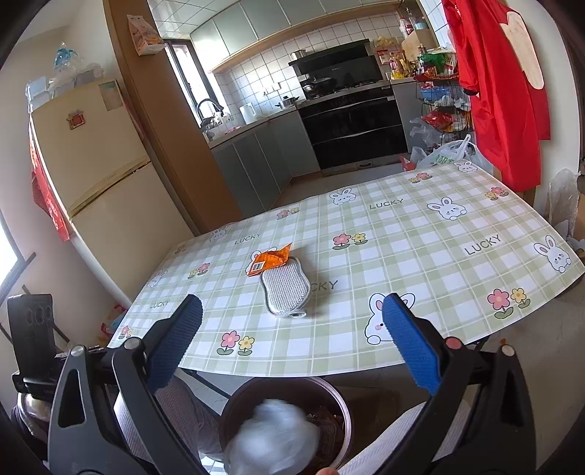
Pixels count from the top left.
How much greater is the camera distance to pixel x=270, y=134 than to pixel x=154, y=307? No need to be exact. 1481 millimetres
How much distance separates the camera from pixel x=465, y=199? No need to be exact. 432 millimetres
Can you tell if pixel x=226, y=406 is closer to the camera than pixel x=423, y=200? yep
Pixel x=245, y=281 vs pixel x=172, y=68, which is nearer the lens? pixel x=245, y=281
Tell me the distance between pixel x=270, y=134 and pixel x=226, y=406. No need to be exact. 2152 millimetres
